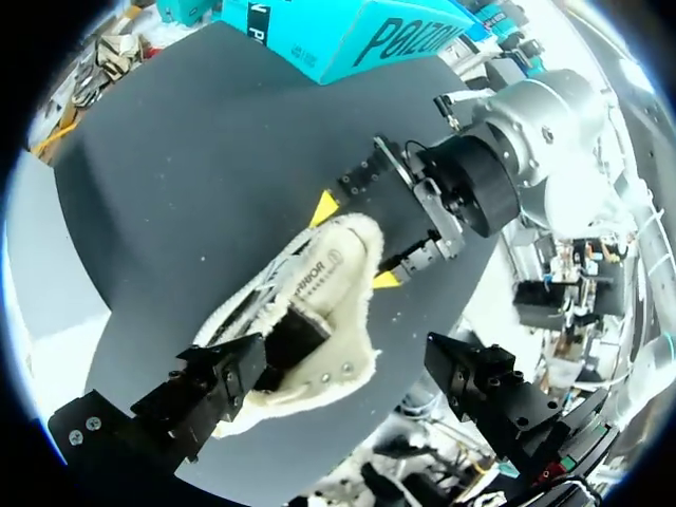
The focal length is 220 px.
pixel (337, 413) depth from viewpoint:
23.8 cm
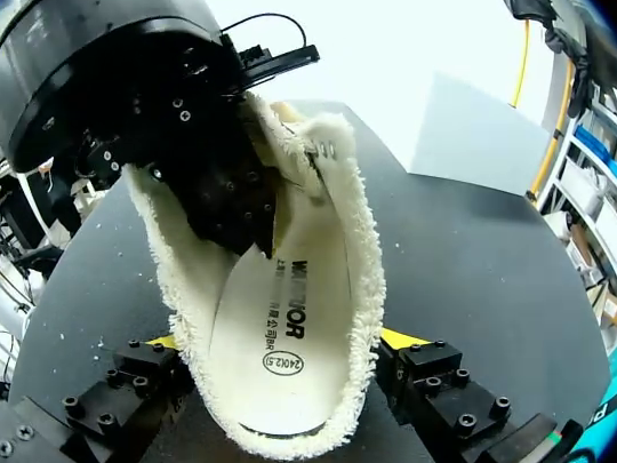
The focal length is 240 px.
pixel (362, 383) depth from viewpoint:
7.1 cm
